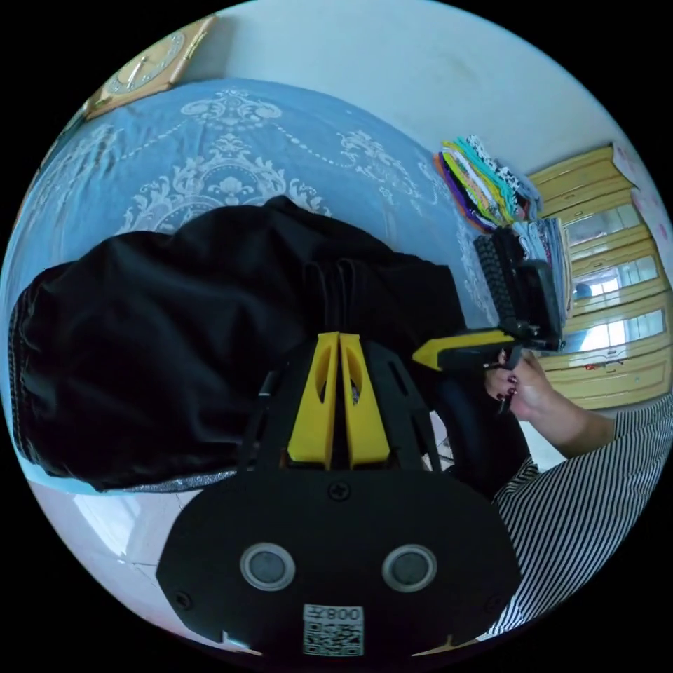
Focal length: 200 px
Query: Could you estimate how far the point at (213,230) is from the camera? [centimetres] Tell me briefly.
Result: Estimated at 21.2 centimetres.
Query: Which is the more faraway one, the point at (229,406) or the point at (409,231)? Tell me briefly.
Result: The point at (409,231) is deeper.
Query: Between the point at (271,232) and the point at (381,182), which is at greater depth? Tell me briefly.
Result: I'd go with the point at (381,182).
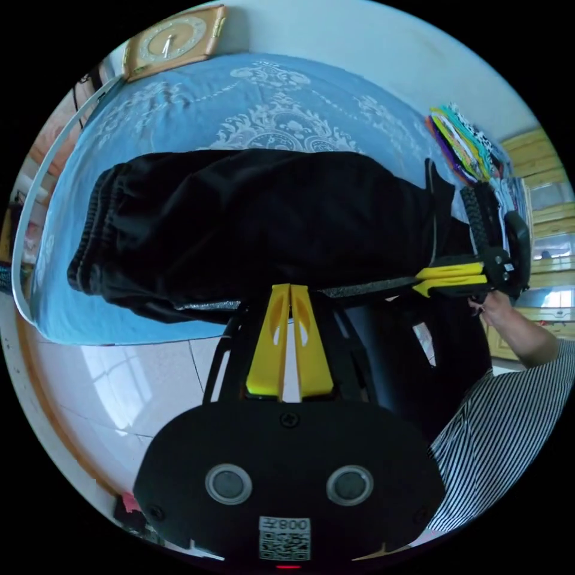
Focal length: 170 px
Query: Could you estimate how far the point at (157,401) is from the camera? [centimetres] Tell me briefly.
Result: Estimated at 85.0 centimetres.
Query: Which is the more faraway one, the point at (172,357) or the point at (189,336)? Tell me briefly.
Result: The point at (172,357) is deeper.
Query: Between the point at (351,212) and the point at (425,202), which is at greater depth? Tell me briefly.
Result: I'd go with the point at (425,202).
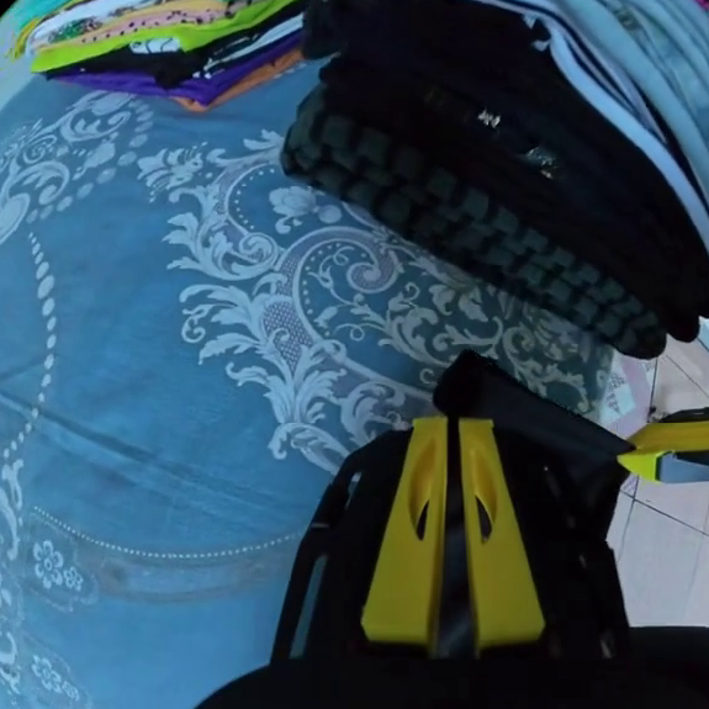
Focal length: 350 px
Query: Could you estimate how far the point at (185,562) is from the camera? [centimetres] Tell me briefly.
Result: Estimated at 26.5 centimetres.
Query: Which is the more faraway one, the point at (553,324) or the point at (286,488)? Tell me briefly.
Result: The point at (553,324) is deeper.
Query: Between the point at (321,239) and the point at (539,225), which is at greater depth? Tell me briefly.
Result: I'd go with the point at (321,239).
